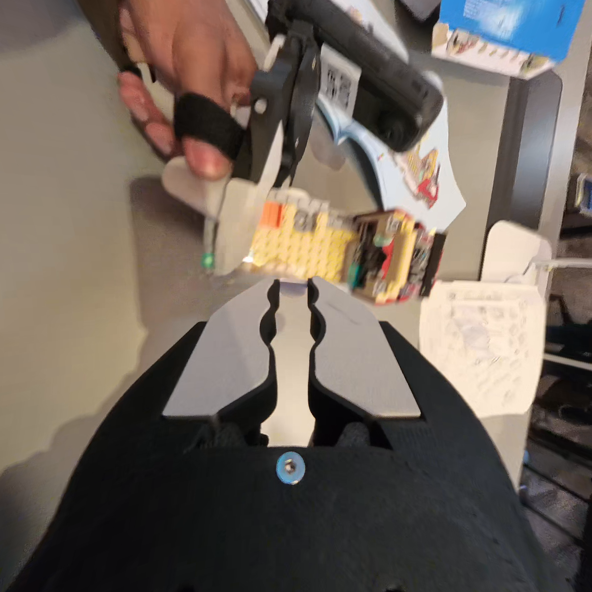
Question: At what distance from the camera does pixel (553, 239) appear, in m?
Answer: Around 0.426 m.

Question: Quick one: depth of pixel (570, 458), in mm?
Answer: Around 1089 mm.

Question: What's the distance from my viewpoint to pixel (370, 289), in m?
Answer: Around 0.168 m.

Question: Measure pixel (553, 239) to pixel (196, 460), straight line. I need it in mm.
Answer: Around 611 mm.

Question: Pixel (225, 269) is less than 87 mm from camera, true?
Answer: No.

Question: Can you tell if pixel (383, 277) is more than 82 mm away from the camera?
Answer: Yes.

